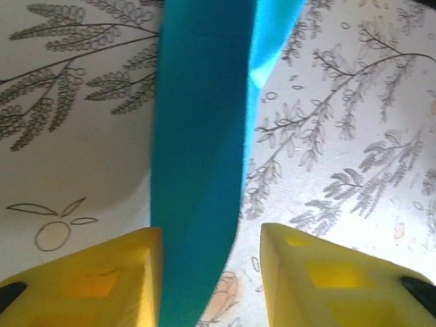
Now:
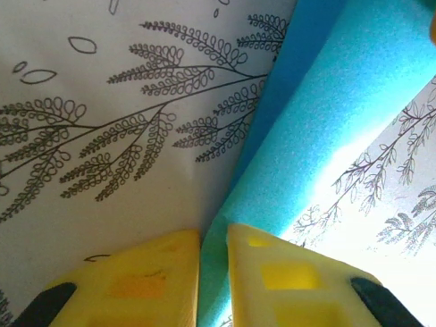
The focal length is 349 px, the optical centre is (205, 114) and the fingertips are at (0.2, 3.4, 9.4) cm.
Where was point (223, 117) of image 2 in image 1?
[135, 72]
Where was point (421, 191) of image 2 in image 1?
[366, 147]
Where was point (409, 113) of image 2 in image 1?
[340, 69]
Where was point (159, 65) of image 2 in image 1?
[61, 23]
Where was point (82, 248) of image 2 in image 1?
[3, 196]
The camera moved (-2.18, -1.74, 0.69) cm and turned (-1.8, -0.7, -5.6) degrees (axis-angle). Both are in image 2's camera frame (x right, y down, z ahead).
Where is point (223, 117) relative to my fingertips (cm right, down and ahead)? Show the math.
Match in image 1: (135, 72)
Lens distortion: small
Corrected for the turn = (135, 72) rotated by (1.8, 0.7, 5.6) degrees = (144, 55)
Shift in x = 144 - 223 = -79 px
Pixels from centre = 144 - 205 = -61 px
Depth = (focal length * move right - pixels from centre * move ahead) / shift = (349 * (-2.18) - (-61) * 0.69) / (-79) = (-760.82 - (-42.09)) / (-79) = -718.73 / (-79) = 9.1 cm
Right of the camera = (x - centre x) * depth / focal length = (223 - 205) * 9.1 / 349 = 0.5 cm
Down from the camera = (y - centre y) * depth / focal length = (117 - 114) * 9.1 / 349 = 0.1 cm
Offset = (right, down, depth) - fingertips = (0.5, 0.1, 9.1) - (0.2, 3.4, 9.4) = (0.3, -3.3, -0.3) cm
Between the fingers? no
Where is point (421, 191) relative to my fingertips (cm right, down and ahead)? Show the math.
Match in image 1: (366, 147)
Lens distortion: small
Corrected for the turn = (366, 147) rotated by (1.8, 0.7, 5.6) degrees = (367, 152)
Shift in x = 367 - 421 = -54 px
Pixels from centre = 367 - 205 = 162 px
Depth = (focal length * move right - pixels from centre * move ahead) / shift = (349 * (-2.18) - 162 * 0.69) / (-54) = (-760.82 - 111.78) / (-54) = -872.6 / (-54) = 16.2 cm
Right of the camera = (x - centre x) * depth / focal length = (421 - 205) * 16.2 / 349 = 10.0 cm
Down from the camera = (y - centre y) * depth / focal length = (191 - 114) * 16.2 / 349 = 3.6 cm
Offset = (right, down, depth) - fingertips = (10.0, 3.6, 16.2) - (0.2, 3.4, 9.4) = (9.8, 0.2, 6.8) cm
Between the fingers? no
